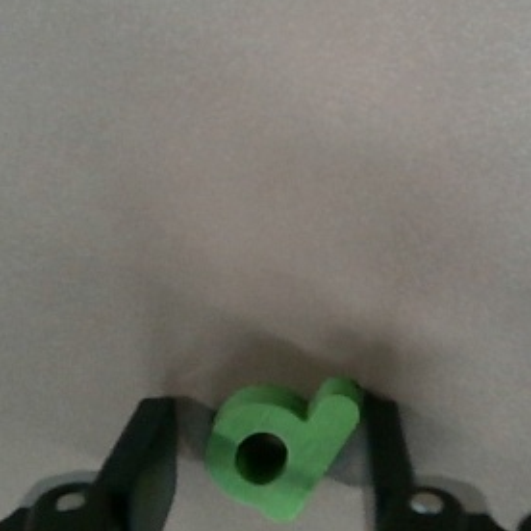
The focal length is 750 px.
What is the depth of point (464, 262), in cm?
14.4
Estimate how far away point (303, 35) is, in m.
0.137
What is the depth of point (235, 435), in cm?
14.6
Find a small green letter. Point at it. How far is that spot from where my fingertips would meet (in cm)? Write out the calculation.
Where the fingertips would meet: pixel (263, 469), depth ≈ 16.4 cm
Small green letter: pixel (276, 443), depth ≈ 15.5 cm
Ahead = object depth - fingertip depth = 15.5 - 16.4 = -0.9 cm
Right of the fingertips ≈ 0.3 cm
Down from the fingertips ≈ -0.9 cm
Distance = √(ahead² + right² + down²) = √((-0.9)² + 0.3² + (-0.9)²) = 1.3 cm
